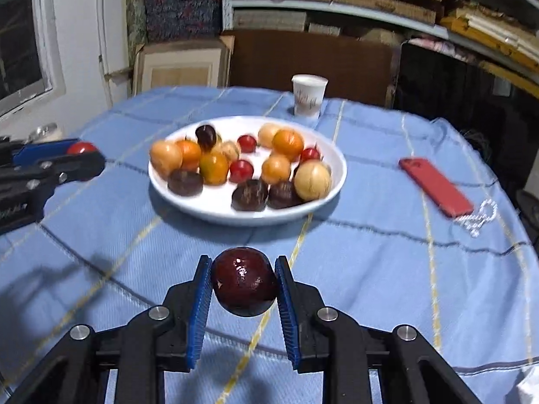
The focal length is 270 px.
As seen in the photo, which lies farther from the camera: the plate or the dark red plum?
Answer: The plate.
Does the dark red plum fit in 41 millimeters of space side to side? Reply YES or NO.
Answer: YES.
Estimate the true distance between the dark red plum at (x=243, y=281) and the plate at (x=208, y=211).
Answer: About 148 millimeters.
